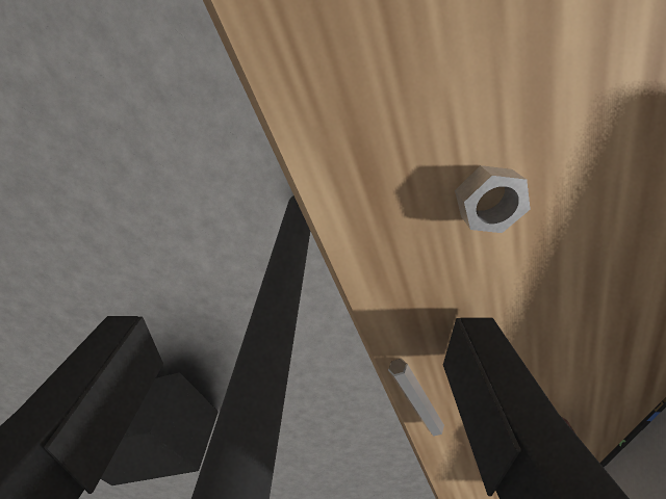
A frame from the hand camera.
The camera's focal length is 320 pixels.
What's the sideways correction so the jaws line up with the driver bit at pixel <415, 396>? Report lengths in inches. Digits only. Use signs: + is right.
1.5
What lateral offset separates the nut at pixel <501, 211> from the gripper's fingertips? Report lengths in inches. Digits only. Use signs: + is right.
1.9
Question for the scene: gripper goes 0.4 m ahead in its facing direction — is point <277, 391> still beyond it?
No
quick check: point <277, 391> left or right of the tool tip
left
